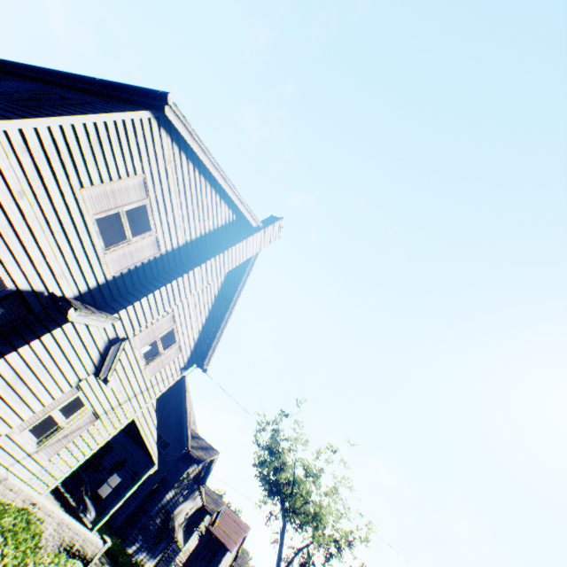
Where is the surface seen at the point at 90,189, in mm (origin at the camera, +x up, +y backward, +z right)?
(2180, -6551, -4452)

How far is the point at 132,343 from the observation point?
955cm

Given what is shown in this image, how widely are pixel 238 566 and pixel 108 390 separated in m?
76.0

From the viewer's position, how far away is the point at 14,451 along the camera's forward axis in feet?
25.0

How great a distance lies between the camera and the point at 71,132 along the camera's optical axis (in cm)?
585

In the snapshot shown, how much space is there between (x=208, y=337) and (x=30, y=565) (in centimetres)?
840

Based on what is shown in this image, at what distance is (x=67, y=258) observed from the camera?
6.77m

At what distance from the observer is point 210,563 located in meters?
38.9

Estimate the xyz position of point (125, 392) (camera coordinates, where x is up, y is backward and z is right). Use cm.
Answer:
(-394, -1021, -570)

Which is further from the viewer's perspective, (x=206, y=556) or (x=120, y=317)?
(x=206, y=556)

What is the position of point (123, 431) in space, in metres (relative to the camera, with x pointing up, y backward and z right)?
(-7.89, -15.17, -8.56)

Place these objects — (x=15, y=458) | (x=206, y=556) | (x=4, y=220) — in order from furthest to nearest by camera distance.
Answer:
(x=206, y=556) → (x=15, y=458) → (x=4, y=220)

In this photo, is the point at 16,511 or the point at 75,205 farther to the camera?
the point at 16,511

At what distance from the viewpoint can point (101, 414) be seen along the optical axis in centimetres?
966

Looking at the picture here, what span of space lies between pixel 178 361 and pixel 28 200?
8.18 metres

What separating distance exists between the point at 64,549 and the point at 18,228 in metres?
12.4

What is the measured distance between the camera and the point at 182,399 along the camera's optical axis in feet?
89.3

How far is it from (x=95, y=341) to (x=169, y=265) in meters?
3.14

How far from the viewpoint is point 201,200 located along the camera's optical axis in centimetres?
955

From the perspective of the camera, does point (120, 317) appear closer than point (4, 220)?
No

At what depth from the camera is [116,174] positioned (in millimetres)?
6922

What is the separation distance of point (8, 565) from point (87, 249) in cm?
790

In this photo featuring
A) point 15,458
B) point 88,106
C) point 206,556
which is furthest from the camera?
point 206,556
